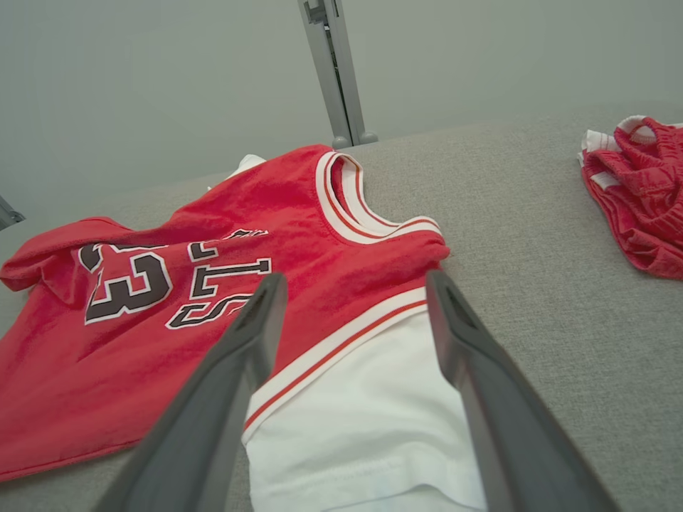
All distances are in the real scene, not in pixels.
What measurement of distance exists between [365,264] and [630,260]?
6.98 inches

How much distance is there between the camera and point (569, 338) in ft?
0.68

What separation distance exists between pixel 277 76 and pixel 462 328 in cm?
77.0

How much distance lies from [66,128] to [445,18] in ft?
2.90

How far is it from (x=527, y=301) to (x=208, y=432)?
220 millimetres

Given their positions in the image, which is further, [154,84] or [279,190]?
[154,84]

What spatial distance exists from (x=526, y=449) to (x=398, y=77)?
0.77m

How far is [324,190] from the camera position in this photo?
329mm

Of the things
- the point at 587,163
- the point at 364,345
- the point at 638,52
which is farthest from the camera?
the point at 638,52

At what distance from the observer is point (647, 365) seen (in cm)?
18.7

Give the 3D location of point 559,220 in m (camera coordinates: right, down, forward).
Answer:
(0.171, -0.028, 0.272)

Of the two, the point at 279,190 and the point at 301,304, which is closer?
the point at 301,304

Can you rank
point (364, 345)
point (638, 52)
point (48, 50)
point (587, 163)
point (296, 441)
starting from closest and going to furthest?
point (296, 441) < point (364, 345) < point (587, 163) < point (638, 52) < point (48, 50)

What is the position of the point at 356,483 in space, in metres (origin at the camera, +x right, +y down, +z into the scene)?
(0.007, 0.118, 0.179)

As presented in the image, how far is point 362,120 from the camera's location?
2.562 ft

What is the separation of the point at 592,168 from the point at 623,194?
0.148ft

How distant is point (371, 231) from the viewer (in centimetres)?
30.1

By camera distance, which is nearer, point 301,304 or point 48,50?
point 301,304

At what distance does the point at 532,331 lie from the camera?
214 millimetres

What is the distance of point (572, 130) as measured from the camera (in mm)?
376

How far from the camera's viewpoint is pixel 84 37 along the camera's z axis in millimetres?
686

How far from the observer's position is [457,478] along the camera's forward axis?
0.17m

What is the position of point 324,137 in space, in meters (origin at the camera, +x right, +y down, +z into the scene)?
(-0.039, -0.274, 0.809)
